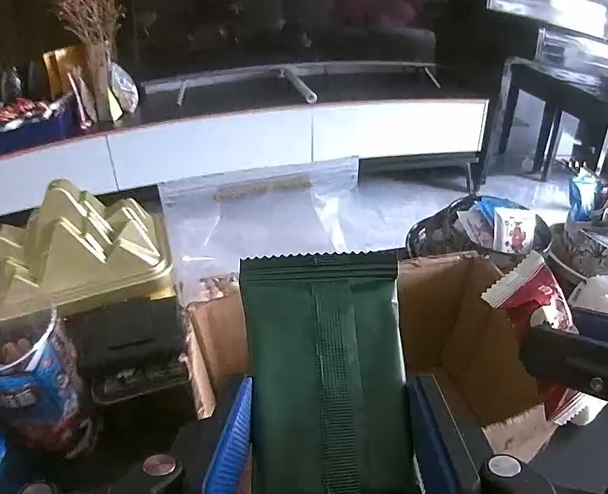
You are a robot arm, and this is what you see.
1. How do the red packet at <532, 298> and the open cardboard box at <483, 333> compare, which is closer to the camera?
The red packet.
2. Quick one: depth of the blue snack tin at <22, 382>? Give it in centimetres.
26.2 cm.
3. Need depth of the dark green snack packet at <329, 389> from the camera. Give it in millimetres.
115 mm.
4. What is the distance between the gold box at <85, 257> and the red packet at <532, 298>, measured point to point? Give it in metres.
0.374 m.
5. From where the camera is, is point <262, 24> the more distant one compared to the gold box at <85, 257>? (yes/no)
Yes.
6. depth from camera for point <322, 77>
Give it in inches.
61.2 in.
